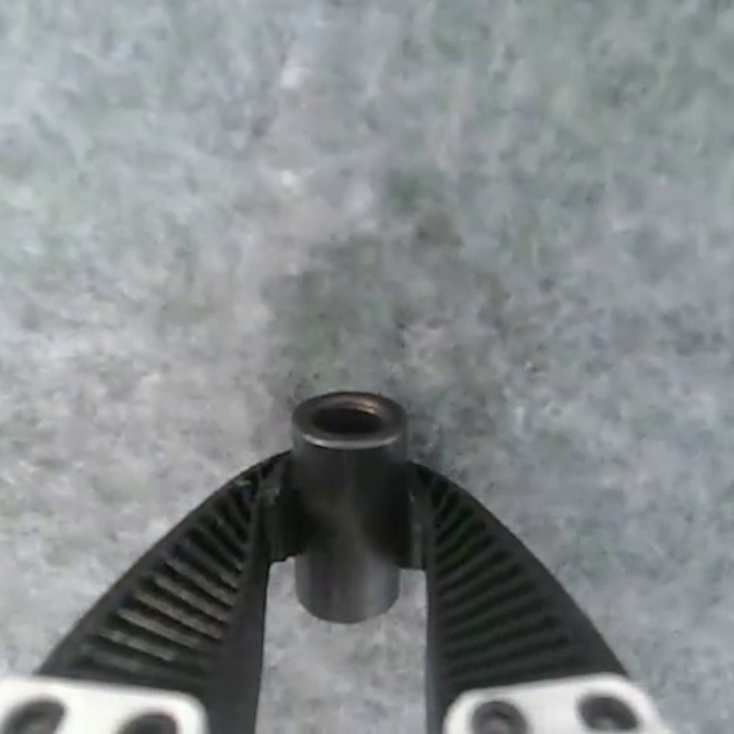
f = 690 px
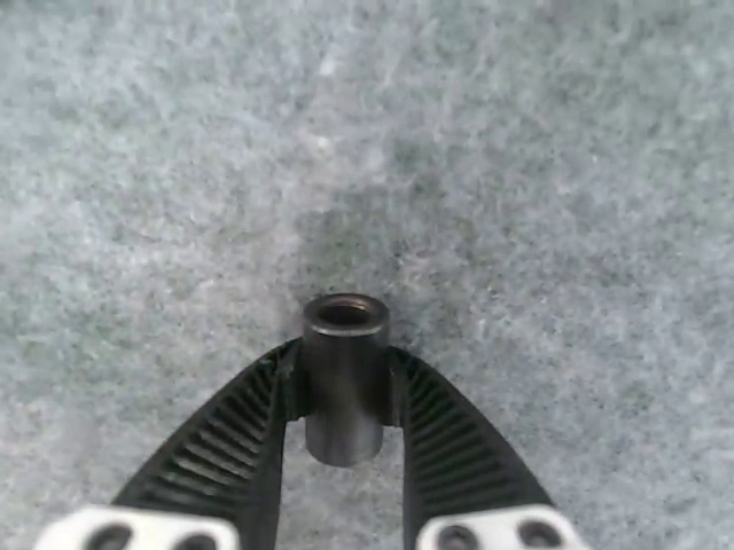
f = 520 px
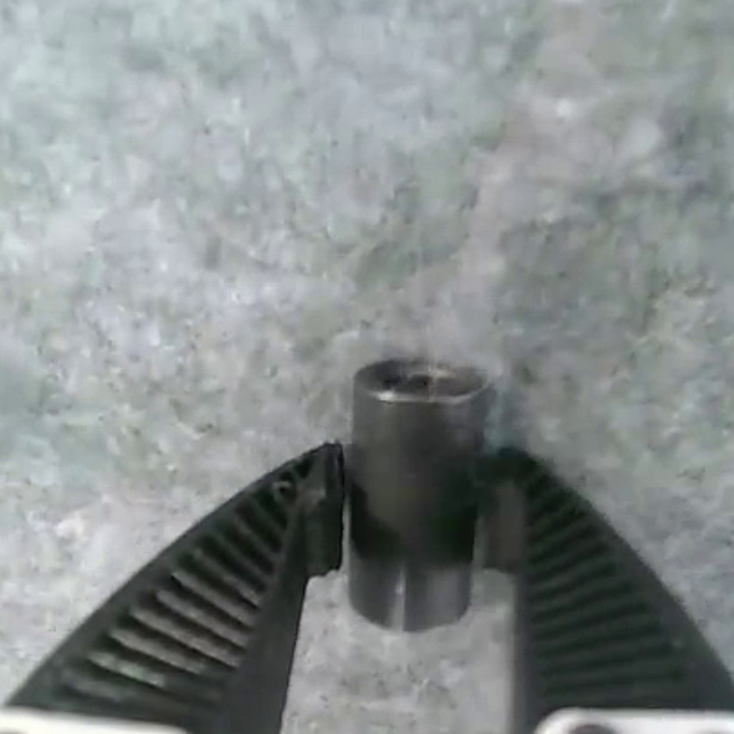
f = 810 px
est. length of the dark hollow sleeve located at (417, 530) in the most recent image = 4 cm
